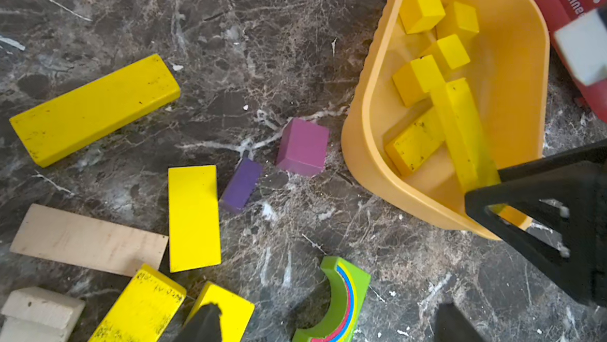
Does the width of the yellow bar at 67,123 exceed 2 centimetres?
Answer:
Yep
